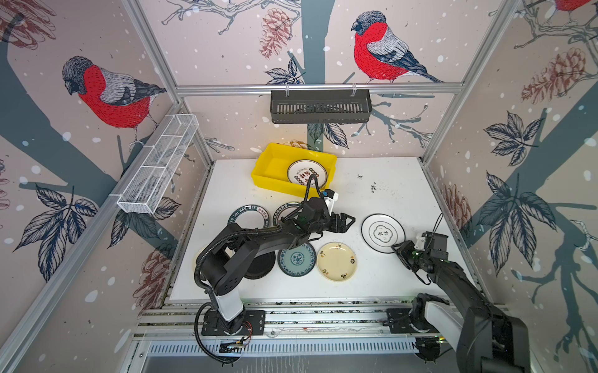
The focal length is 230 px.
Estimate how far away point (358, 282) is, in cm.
84.5
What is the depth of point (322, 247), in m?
0.902
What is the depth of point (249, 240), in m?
0.507
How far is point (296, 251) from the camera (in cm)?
90.7
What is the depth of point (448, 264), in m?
0.631
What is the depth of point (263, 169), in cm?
119.0
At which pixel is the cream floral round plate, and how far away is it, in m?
(337, 260), 0.875 m
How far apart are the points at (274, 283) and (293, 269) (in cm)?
8.5
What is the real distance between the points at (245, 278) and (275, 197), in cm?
38.7
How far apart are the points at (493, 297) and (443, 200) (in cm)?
44.6
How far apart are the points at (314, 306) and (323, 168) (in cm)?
62.6
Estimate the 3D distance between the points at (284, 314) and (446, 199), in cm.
91.0
